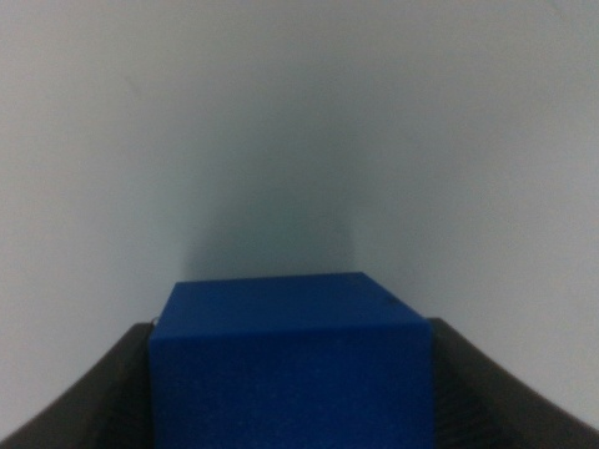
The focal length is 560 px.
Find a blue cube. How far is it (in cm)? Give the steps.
Pixel: (290, 356)
Endpoints: (150, 361), (431, 361)
Apparent size = 431 - 150 = 281 px
Actual size ≈ 5.3 cm
Distance = focal length * actual size / apparent size = 560 * 5.3 / 281 = 10.6 cm
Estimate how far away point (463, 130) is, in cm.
16.7
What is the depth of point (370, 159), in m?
0.166
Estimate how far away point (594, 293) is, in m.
0.182
